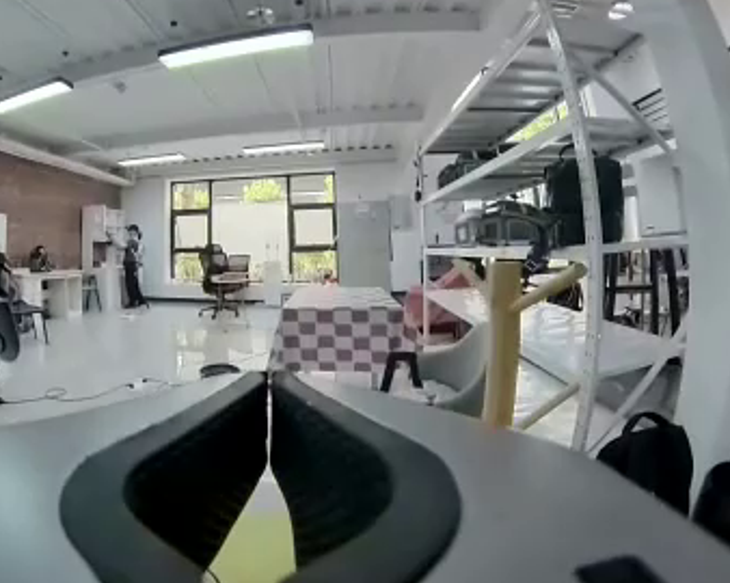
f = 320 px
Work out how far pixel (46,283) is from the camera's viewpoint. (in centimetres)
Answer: about 339.9 centimetres
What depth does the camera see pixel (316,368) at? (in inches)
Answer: about 67.4 inches
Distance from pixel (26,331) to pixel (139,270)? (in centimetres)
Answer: about 187.8 centimetres
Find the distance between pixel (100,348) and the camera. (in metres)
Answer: about 2.784 metres
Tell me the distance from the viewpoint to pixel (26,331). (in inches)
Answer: about 103.8 inches
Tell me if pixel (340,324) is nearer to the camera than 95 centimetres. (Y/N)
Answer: N
